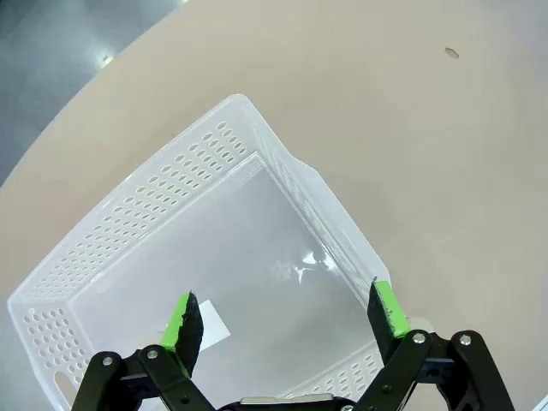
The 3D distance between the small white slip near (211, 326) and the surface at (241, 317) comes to 29 millimetres.
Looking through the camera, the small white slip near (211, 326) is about 247 millimetres away.
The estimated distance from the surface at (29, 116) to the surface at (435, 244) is 2169 millimetres.
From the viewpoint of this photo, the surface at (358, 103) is 248 millimetres away.
